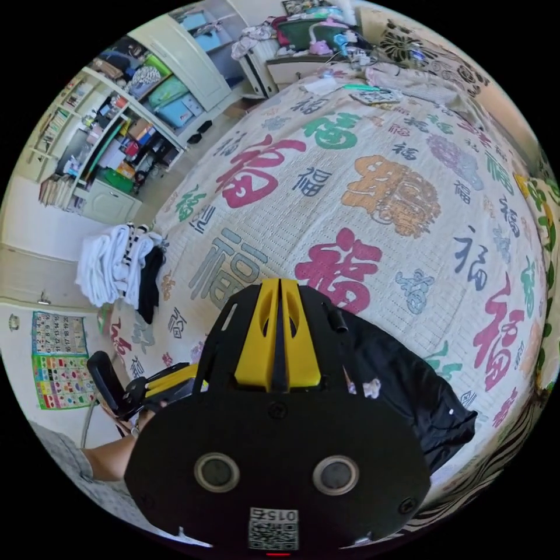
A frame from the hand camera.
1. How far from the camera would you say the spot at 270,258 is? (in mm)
258
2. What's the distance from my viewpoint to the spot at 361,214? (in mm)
222
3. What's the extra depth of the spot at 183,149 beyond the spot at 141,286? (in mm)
829
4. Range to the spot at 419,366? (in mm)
167
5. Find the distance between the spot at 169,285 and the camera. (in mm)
329
